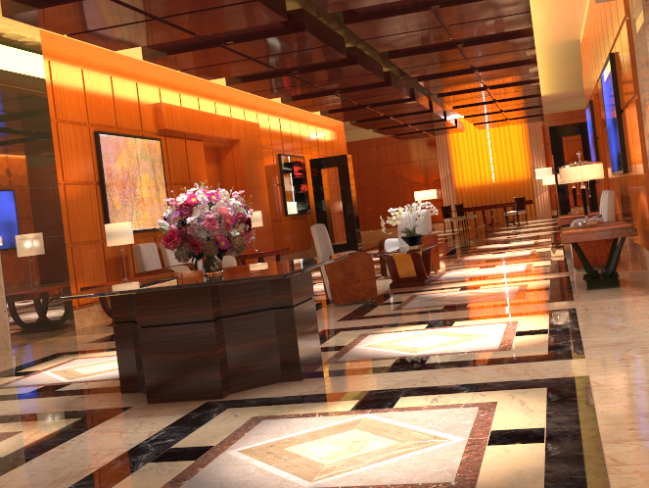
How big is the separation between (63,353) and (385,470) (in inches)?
234

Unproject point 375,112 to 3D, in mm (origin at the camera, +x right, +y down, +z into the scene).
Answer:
(1187, -3072, 20123)

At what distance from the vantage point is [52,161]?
10.8 metres

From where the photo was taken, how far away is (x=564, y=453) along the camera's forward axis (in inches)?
138

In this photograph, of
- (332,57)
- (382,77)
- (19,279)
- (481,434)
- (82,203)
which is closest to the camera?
(481,434)

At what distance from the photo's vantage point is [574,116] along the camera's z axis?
31.2 meters

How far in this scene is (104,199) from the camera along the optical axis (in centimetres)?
1200

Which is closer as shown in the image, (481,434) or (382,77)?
(481,434)

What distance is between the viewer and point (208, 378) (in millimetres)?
5467

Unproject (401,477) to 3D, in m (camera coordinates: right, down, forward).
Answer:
(0.31, 0.92, 3.45)

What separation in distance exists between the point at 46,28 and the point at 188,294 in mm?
4633

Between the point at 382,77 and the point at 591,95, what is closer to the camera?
the point at 382,77

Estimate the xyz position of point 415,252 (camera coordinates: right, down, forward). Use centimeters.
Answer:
(114, 10, 1089)

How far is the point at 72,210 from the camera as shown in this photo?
1127 cm

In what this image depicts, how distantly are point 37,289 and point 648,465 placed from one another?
27.5 feet

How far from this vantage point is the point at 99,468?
4151mm

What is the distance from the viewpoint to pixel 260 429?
4529mm

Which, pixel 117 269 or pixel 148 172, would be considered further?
pixel 148 172

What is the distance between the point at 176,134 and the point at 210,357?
969 centimetres

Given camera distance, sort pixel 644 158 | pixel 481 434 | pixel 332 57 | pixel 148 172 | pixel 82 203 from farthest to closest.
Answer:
pixel 148 172 → pixel 332 57 → pixel 82 203 → pixel 644 158 → pixel 481 434

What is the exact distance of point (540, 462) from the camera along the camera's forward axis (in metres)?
3.42

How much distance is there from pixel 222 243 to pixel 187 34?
4663mm

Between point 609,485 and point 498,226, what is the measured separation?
83.6 feet
